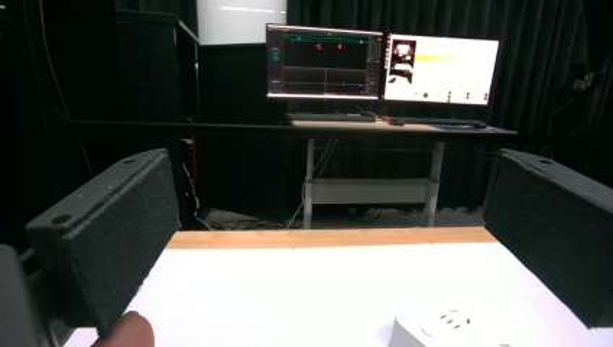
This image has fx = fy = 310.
Prompt: What's the camera's distance to the spot at [175, 126] in metres? Leave out the unit.
Response: 1.0

Prompt: depth from camera for the spot at [386, 41]
In metres, please. Leave out the unit.
Response: 1.7

Prompt: Tell me the distance from the viewpoint to the spot at [354, 140]. In metres, please. Leave out the unit.
Response: 2.3

Prompt: At what distance from the camera does the spot at [340, 169] appear in metres? Leave out the unit.
Response: 2.4

Prompt: Tell me which of the spot at [314, 207] and the spot at [428, 330] is more distant from the lens.
Response: spot at [314, 207]

Prompt: i need the depth for the spot at [508, 74]
In metres, please. Leave out the unit.
Response: 2.3

Prompt: How far is the spot at [508, 74] away from the spot at [354, 140] in metres? Leave out the unit.
Response: 1.2

